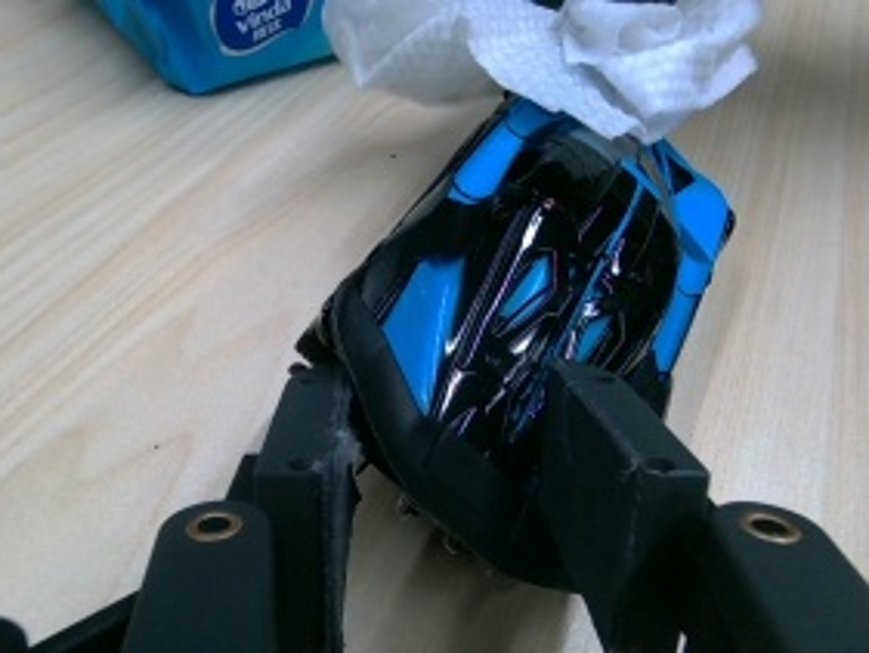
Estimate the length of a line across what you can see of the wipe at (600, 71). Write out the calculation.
Physical span ≈ 10.0 cm
Edge pixels: (351, 71), (753, 71)
Apparent span = 753 - 351 = 402 px
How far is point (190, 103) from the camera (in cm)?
23.2
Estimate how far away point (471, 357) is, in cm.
9.6
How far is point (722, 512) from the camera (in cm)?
7.0
